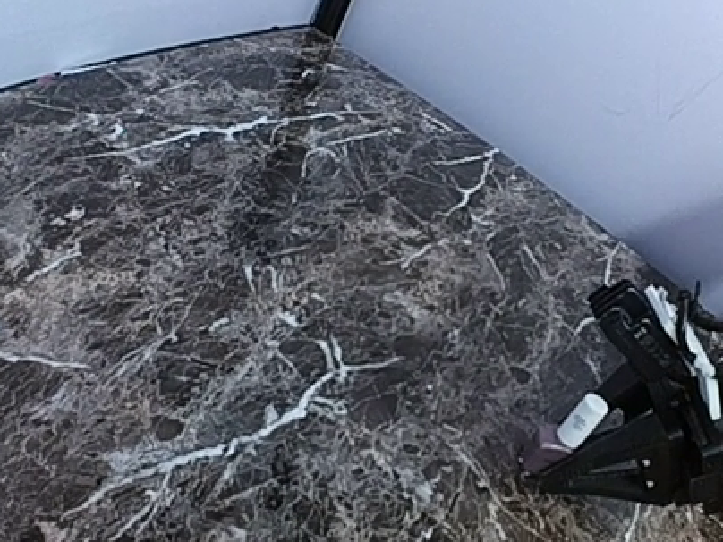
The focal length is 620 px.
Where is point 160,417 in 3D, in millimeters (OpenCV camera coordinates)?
(-108, 76, 309)

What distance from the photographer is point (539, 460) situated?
346mm

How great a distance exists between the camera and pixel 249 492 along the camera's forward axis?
0.972 ft

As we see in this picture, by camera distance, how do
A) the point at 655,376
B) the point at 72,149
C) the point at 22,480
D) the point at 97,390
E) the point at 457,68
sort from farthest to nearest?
the point at 457,68 > the point at 72,149 > the point at 97,390 > the point at 655,376 > the point at 22,480

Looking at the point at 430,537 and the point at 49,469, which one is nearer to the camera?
the point at 49,469

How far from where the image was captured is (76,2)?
496 millimetres

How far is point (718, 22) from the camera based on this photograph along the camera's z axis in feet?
1.776

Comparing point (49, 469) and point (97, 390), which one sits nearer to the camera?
point (49, 469)

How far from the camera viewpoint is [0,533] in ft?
0.763

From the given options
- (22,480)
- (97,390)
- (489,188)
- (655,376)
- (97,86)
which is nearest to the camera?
(22,480)

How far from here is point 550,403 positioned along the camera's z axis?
1.367 ft

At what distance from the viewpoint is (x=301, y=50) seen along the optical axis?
0.693 metres

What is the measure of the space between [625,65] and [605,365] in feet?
1.189

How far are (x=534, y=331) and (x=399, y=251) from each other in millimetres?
123

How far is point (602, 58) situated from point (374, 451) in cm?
52.8

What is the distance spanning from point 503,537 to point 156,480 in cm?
19.4

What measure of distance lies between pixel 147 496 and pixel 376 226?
0.289 meters

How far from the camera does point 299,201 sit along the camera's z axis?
48.4 cm

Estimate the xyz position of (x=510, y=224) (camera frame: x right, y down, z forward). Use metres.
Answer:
(0.142, -0.045, 0.574)

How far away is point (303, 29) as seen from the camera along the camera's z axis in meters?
0.745

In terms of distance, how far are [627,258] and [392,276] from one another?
0.306 metres

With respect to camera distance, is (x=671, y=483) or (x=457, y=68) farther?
(x=457, y=68)

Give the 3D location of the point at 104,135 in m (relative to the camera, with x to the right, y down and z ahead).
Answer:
(-0.208, -0.109, 0.459)
